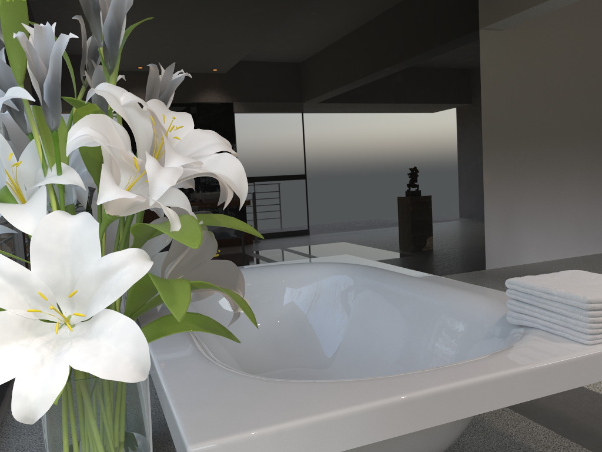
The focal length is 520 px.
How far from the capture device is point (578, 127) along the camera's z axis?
551 cm

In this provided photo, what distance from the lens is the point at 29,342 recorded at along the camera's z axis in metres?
0.54

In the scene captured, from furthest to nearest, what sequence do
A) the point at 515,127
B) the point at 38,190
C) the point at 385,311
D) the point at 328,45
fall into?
the point at 515,127 → the point at 328,45 → the point at 385,311 → the point at 38,190

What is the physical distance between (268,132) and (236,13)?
0.95 metres

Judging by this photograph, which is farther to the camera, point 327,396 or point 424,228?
point 424,228

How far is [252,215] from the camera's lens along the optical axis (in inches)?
166

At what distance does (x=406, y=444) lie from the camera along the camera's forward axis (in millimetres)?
1406

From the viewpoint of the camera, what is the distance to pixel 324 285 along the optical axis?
2.84 metres

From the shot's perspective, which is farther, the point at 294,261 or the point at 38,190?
the point at 294,261

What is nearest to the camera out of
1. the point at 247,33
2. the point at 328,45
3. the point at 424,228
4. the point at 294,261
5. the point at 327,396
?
the point at 327,396

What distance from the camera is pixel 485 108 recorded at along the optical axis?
504 cm

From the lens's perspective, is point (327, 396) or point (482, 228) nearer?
point (327, 396)

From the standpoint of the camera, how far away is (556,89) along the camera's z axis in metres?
5.37

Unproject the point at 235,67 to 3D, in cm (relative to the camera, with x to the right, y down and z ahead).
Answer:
(-52, -120, 410)

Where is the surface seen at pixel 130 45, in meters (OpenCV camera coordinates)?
(-1.24, -1.28, 3.80)

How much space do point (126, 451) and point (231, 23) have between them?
3869 mm

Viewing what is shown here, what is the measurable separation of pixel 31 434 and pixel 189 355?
1.15m

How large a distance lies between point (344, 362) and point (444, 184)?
284 cm

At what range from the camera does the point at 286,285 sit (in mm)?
2862

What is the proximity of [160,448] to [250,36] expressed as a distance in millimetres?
3176

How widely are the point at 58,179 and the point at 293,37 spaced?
12.9 feet

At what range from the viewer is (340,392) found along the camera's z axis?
3.75 feet

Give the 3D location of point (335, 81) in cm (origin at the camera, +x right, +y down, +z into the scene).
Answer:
(29, -118, 443)
